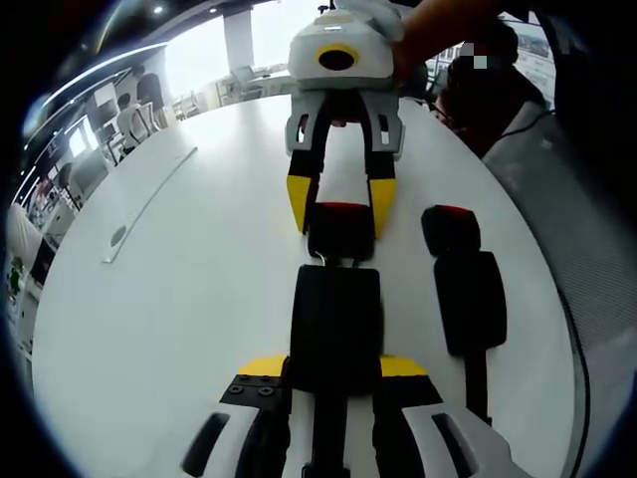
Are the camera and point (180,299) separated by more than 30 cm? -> No
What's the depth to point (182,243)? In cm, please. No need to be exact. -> 19 cm
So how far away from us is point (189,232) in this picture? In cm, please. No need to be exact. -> 20 cm
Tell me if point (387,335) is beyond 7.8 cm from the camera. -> Yes
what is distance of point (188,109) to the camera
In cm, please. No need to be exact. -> 250 cm
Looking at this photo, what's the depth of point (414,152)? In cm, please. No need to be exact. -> 28 cm
